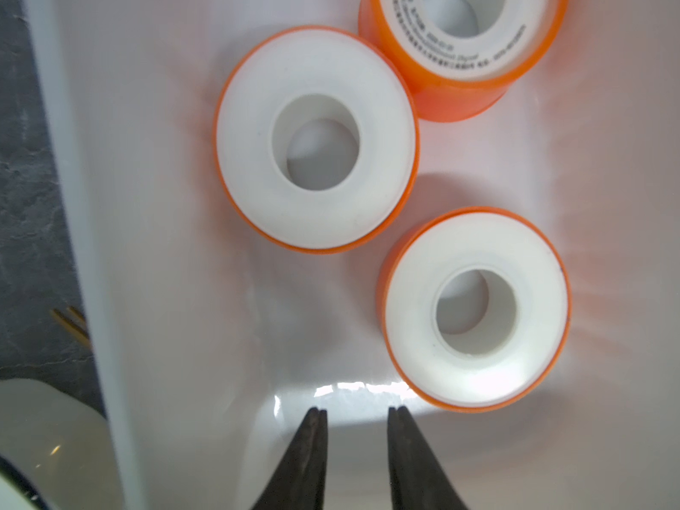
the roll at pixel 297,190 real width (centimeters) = 6.9
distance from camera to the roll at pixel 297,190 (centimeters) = 9.9
